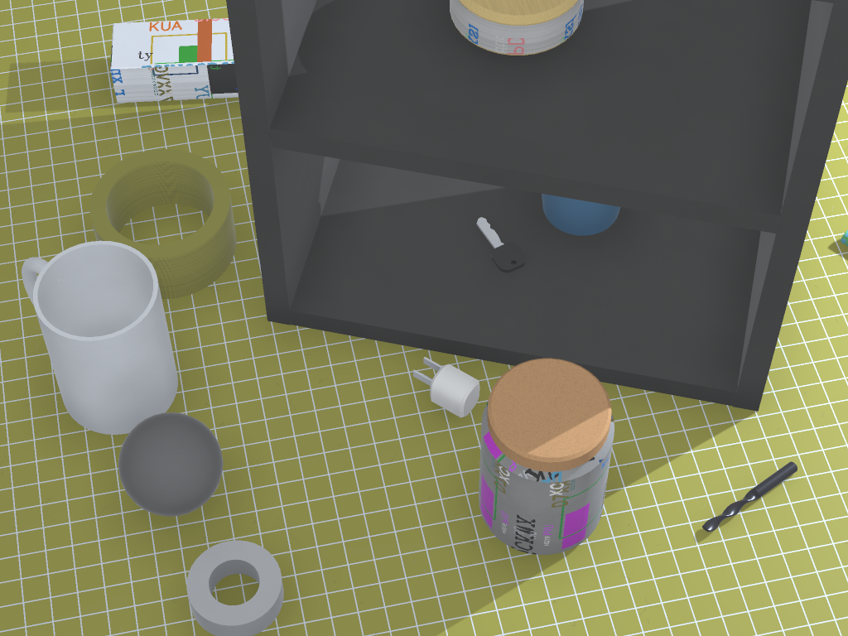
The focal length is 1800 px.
1. i need the depth for the jar @ (545, 455)
About 3.5 ft
2. Of the two, the surface at (838, 322) and the surface at (802, 144), which is closest to the camera?
The surface at (802, 144)
3. How much distance separates the camera from the ball @ (171, 464)?
About 3.7 ft
